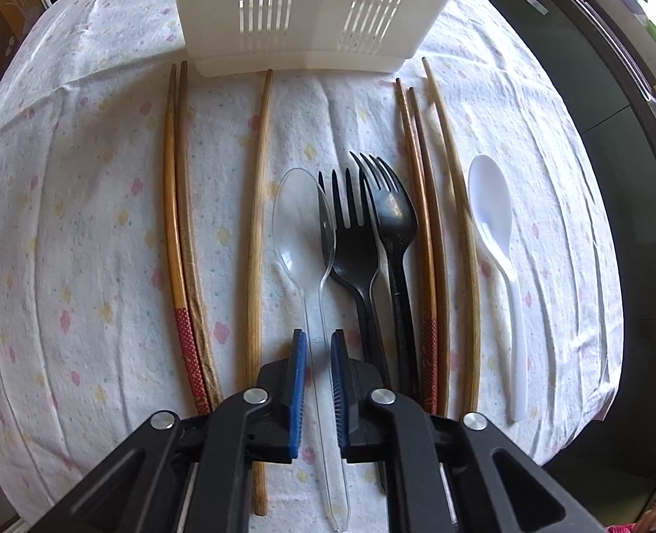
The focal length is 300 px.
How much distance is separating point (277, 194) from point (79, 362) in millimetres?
133

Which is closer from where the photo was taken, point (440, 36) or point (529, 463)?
point (529, 463)

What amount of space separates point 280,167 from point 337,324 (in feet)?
0.261

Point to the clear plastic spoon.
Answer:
[302,225]

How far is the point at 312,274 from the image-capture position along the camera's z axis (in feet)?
0.440

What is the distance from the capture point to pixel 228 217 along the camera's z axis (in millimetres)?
130

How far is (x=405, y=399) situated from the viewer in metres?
0.076

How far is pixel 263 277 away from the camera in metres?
0.130

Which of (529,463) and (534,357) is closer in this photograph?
(529,463)

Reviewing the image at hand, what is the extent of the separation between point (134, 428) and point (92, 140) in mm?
159

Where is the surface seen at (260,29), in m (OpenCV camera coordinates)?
(-0.033, -0.119, 0.111)

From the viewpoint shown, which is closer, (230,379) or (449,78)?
(230,379)

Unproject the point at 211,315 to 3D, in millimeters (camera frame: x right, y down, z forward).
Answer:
(-51, 22, 123)

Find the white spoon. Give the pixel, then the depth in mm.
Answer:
[495,225], 154 mm

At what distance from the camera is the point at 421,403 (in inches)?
5.23

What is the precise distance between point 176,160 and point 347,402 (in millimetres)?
131

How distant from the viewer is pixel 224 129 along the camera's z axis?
13.6 centimetres

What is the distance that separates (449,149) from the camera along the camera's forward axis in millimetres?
157

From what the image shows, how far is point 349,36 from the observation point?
12.5 centimetres
